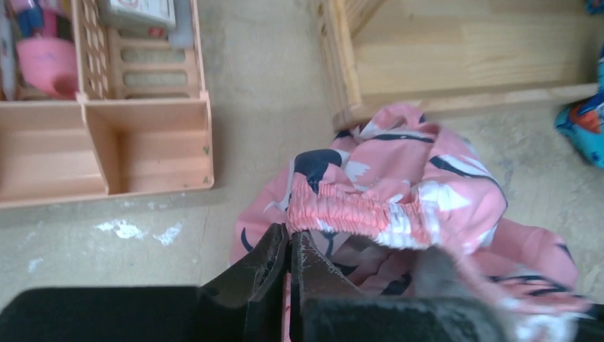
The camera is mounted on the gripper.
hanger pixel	not visible
farthest of the surface at (392, 195) and the surface at (149, 121)	the surface at (149, 121)
